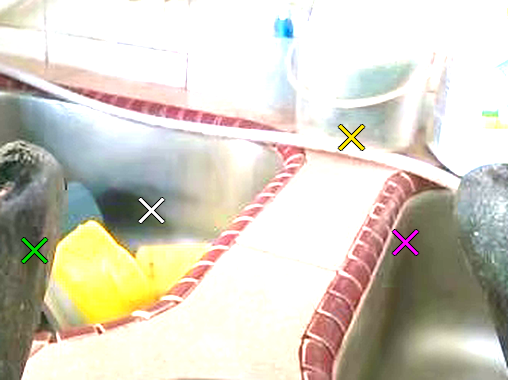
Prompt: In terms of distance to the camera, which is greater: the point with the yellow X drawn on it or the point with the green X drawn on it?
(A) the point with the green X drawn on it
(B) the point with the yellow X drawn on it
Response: (B) the point with the yellow X drawn on it

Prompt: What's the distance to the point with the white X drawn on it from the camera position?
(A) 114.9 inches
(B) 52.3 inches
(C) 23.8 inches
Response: (C) 23.8 inches

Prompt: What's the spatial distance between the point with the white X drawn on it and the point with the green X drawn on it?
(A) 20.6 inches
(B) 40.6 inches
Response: (A) 20.6 inches

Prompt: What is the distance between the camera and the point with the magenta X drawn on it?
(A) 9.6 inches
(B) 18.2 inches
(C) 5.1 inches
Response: (B) 18.2 inches

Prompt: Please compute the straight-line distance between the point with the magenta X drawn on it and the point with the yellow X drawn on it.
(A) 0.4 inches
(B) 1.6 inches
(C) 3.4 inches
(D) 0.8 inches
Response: (C) 3.4 inches

